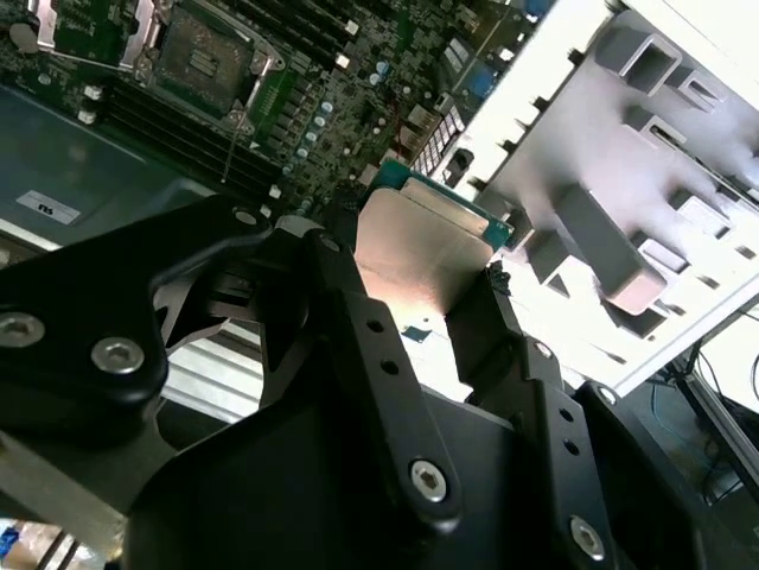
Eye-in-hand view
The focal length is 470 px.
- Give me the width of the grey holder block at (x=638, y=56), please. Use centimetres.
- about 5.3 centimetres
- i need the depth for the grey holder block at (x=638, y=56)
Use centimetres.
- about 30.9 centimetres
